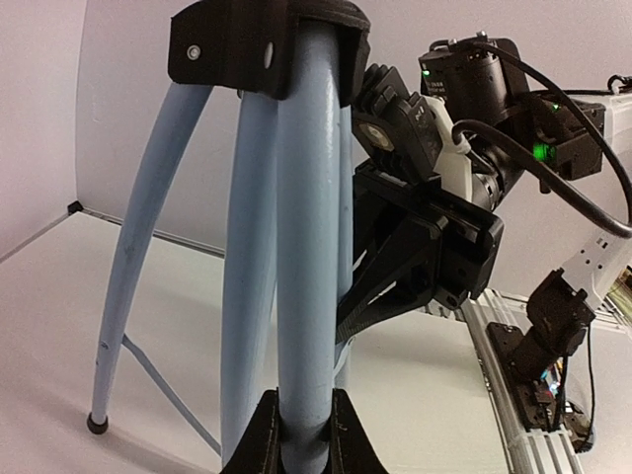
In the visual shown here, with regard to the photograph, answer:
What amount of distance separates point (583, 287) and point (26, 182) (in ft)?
2.599

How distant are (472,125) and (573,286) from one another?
0.315m

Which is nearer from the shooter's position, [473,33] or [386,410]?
[386,410]

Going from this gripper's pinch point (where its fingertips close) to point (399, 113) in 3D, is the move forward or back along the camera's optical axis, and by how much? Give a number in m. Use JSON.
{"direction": "forward", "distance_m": 0.029}

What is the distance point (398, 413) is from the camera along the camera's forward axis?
1.071ft

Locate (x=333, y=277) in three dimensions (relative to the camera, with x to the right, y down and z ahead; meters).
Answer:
(0.006, 0.010, 0.073)

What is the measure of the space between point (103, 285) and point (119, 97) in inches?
11.92

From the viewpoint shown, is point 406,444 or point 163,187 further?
point 406,444

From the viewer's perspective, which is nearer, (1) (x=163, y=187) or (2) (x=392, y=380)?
(1) (x=163, y=187)

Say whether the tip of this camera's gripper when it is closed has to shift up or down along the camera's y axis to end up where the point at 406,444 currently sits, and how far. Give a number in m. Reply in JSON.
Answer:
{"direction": "down", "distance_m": 0.167}

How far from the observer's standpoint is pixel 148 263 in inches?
17.82

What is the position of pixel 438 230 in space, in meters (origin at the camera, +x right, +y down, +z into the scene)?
(0.069, 0.000, 0.168)

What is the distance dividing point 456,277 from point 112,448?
11.99 inches

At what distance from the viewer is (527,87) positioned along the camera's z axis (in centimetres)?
19.3

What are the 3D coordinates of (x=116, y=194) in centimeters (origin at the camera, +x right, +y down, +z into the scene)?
(-34.3, -6.7, 54.0)

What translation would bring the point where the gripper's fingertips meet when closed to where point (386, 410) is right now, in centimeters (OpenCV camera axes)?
(8.8, 14.4, 23.5)

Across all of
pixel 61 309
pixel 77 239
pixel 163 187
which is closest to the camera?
pixel 163 187

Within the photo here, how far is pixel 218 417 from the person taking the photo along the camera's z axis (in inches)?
11.00

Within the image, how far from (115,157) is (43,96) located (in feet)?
0.554

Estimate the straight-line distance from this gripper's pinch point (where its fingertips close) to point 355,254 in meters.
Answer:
0.103

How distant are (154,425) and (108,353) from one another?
5.92 inches

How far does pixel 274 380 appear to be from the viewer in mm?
340

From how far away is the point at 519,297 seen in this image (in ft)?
1.854

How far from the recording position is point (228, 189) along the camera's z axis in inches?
20.25

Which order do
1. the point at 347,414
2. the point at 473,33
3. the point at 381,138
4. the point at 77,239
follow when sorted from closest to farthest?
the point at 347,414
the point at 381,138
the point at 473,33
the point at 77,239

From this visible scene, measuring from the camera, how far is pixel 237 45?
0.245 ft

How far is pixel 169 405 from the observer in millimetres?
275
